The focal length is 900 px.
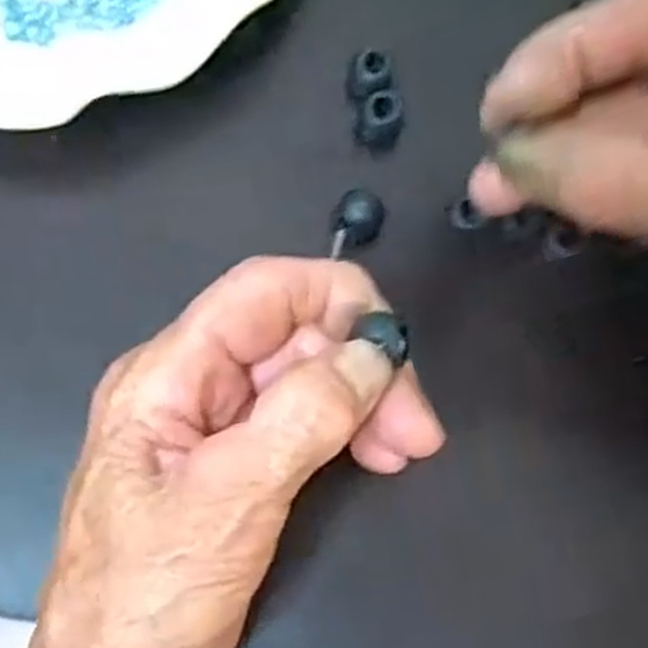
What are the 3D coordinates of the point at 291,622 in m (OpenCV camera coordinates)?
(-0.010, 0.089, 0.262)

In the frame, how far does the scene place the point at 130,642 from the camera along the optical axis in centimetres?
19.8

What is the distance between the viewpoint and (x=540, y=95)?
0.745 ft

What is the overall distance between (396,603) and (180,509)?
0.341 ft

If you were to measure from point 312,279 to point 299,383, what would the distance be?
3.2cm

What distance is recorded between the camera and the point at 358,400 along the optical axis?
216mm

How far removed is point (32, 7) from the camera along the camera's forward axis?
298mm

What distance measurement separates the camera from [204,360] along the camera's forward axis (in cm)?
22.0

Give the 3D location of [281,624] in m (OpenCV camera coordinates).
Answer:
(-0.013, 0.089, 0.261)

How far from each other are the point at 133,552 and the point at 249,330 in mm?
62

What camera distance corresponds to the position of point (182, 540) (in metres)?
0.199

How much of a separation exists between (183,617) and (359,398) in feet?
0.216

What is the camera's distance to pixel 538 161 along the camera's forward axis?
0.226m

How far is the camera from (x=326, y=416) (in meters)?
0.206

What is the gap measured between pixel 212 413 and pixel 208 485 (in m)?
0.028

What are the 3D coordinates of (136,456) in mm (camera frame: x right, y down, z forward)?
(-45, 32, 210)

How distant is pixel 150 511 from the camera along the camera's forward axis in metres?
0.201

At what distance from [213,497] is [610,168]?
0.117 metres
